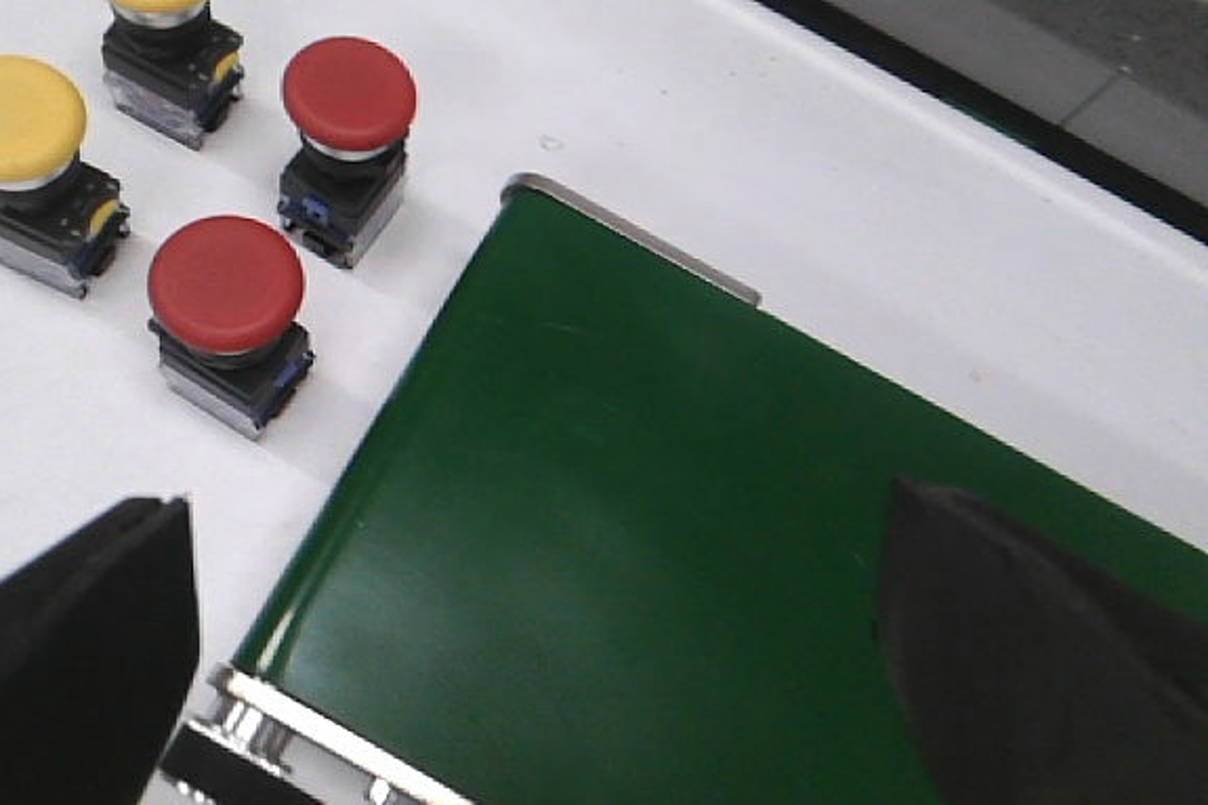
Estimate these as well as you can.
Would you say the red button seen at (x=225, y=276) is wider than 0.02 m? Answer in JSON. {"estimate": true}
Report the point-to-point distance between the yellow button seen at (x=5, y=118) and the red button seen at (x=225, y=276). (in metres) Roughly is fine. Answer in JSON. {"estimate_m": 0.07}
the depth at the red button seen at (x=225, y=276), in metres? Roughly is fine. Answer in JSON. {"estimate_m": 0.26}
